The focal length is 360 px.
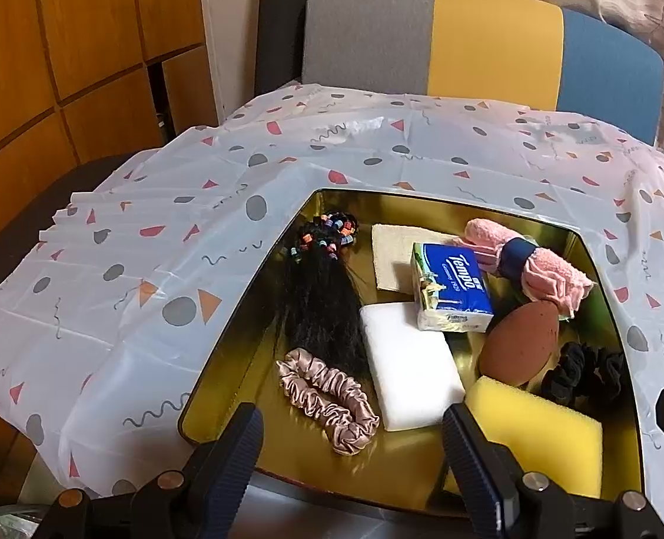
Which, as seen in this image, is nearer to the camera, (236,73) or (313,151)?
(313,151)

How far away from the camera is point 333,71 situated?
0.98 meters

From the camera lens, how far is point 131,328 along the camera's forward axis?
278mm

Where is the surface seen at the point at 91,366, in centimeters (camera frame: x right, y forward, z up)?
(-22.3, 27.1, -8.1)

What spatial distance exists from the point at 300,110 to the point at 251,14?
2.594ft

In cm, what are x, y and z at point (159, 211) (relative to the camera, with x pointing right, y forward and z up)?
(-23.5, 45.1, 8.4)

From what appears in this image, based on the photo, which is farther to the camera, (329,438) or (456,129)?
(456,129)

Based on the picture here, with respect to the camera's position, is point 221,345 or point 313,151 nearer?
point 221,345

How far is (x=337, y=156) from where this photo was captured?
0.53 meters

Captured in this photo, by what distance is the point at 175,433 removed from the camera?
0.22 metres

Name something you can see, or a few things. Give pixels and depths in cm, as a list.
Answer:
- yellow sponge (536,431): 16.7 cm

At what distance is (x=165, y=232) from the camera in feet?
1.37

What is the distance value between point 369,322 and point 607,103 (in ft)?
3.50

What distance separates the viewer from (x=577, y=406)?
0.21 metres

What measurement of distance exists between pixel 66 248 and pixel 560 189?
2.485ft

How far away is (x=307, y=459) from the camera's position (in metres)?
0.20

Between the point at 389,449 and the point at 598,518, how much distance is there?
6.66 inches

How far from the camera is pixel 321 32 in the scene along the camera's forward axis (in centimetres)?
93.0
